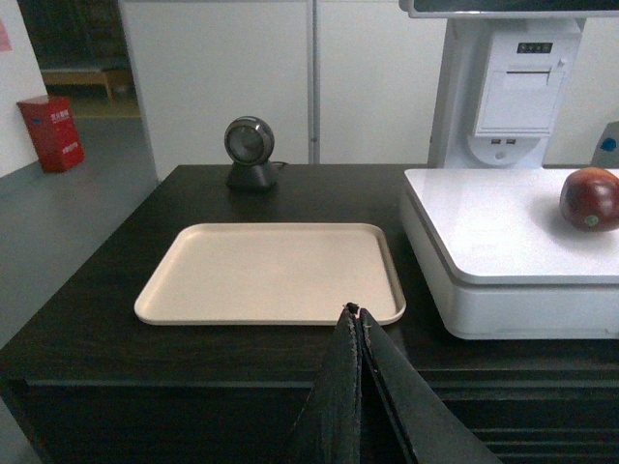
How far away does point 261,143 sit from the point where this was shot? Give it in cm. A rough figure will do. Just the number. 71
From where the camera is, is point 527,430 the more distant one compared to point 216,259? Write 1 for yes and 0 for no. 0
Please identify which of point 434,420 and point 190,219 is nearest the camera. point 434,420
